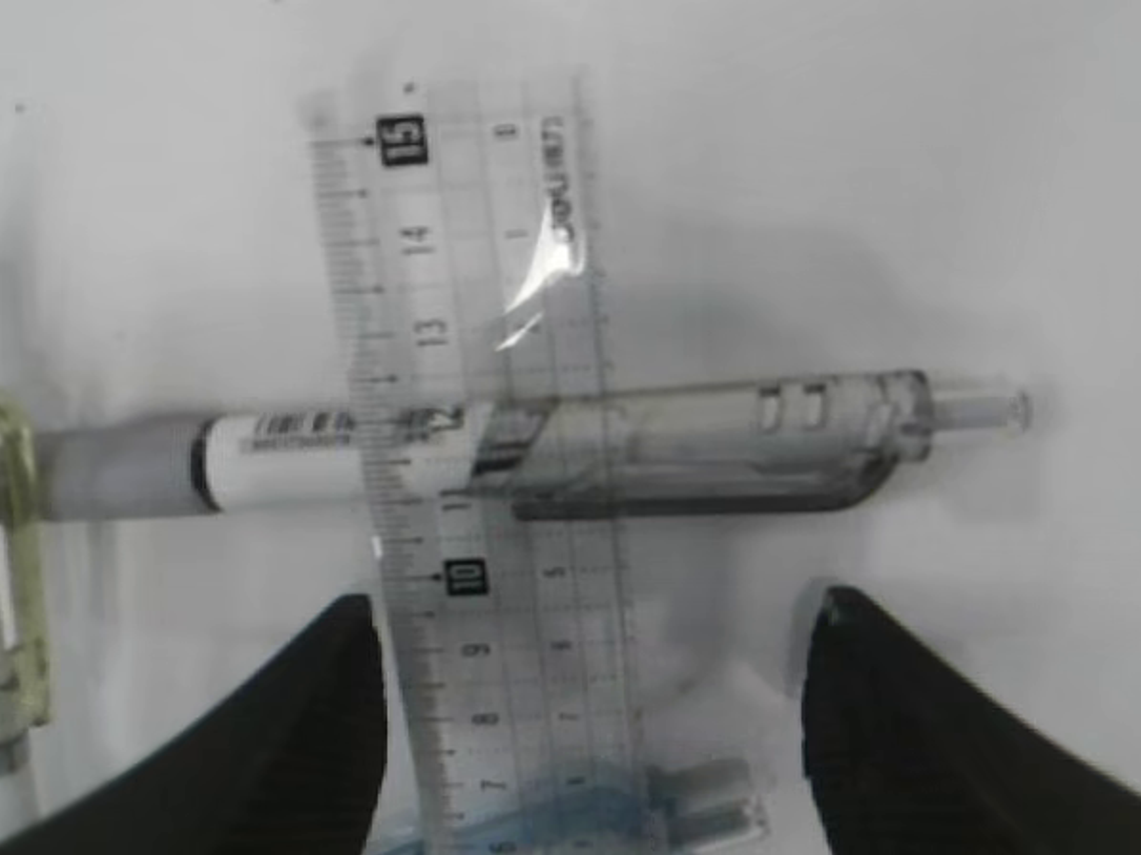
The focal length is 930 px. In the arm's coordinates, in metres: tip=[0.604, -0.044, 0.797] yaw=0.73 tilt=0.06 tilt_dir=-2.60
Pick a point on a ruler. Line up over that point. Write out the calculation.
Ruler: pixel (485, 497)
Spot straight below the gripper: (590, 618)
Offset right in the image ≈ -0.012 m
Offset up in the image ≈ 0.019 m
Image right, in the arm's axes = (cos(yaw), sin(yaw)) = (cos(0.73), sin(0.73)) = (0.745, 0.667)
Image up, in the arm's axes = (-sin(yaw), cos(yaw)) = (-0.667, 0.745)
Move = offset right · image right + offset up · image up = -0.012 · (0.745, 0.667) + 0.019 · (-0.667, 0.745) = (-0.022, 0.006) m
Target = tip + move = (0.604, -0.044) + (-0.022, 0.006) = (0.582, -0.038) m
Length of the move = √((-0.022)² + 0.006²) = 0.023 m
Already lined up (within 0.02 m)? 0.023 ≥ 0.02, so no
